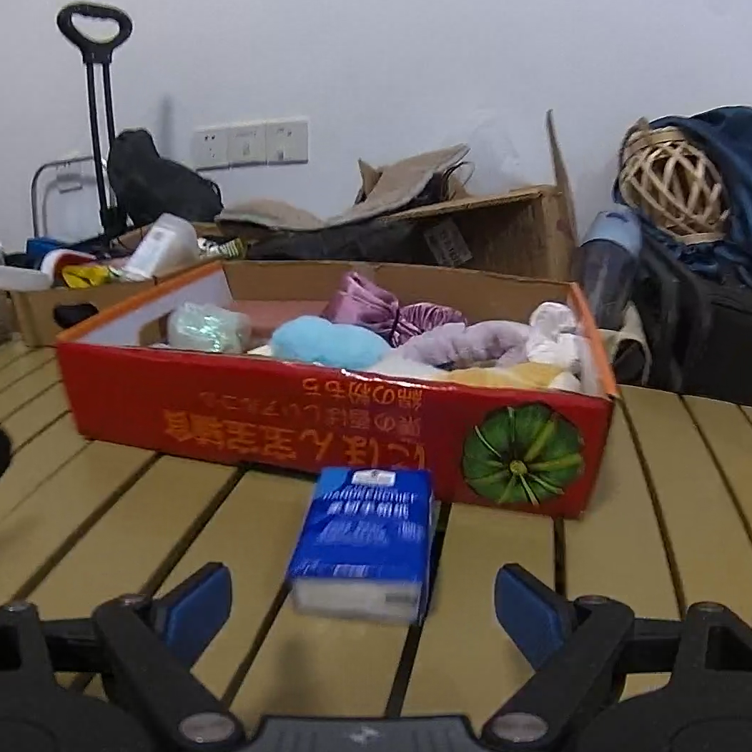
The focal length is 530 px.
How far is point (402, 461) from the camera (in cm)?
26.1
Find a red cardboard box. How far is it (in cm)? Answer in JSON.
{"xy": [505, 448], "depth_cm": 24.0}
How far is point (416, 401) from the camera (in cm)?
24.0
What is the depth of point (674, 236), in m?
0.655
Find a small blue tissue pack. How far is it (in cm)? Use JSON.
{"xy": [362, 551], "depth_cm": 20.5}
